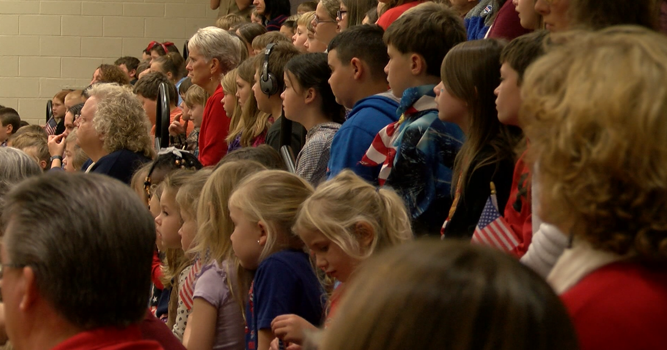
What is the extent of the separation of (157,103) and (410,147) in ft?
13.9

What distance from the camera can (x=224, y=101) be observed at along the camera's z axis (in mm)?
8766

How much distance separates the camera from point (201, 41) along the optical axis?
9758 millimetres

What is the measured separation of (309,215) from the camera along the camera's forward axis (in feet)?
13.6

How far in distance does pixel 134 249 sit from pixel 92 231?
4.4 inches

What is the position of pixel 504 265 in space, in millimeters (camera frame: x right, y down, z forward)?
(167, 89, 1665)

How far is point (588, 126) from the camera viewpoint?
2055 mm

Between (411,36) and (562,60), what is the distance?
305 centimetres

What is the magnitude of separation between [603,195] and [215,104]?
716 cm

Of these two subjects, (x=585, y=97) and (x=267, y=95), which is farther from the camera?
(x=267, y=95)

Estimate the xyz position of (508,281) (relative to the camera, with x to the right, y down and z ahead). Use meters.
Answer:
(0.17, 0.10, 1.63)

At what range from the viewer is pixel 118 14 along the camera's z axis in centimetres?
1875

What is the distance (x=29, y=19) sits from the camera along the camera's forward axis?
18.7 metres

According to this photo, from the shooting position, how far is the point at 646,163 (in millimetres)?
2012

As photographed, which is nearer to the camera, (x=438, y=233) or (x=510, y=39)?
(x=438, y=233)

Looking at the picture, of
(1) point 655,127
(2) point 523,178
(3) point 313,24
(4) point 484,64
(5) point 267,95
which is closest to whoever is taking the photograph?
(1) point 655,127

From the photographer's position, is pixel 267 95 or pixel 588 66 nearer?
pixel 588 66

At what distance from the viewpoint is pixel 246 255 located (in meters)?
4.79

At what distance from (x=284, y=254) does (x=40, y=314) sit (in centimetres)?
198

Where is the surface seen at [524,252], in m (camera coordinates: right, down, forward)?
(0.40, 0.16, 3.56)

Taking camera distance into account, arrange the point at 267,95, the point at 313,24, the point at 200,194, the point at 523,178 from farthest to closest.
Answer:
1. the point at 313,24
2. the point at 267,95
3. the point at 200,194
4. the point at 523,178

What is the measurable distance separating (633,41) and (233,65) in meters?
7.90

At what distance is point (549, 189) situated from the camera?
2203 mm
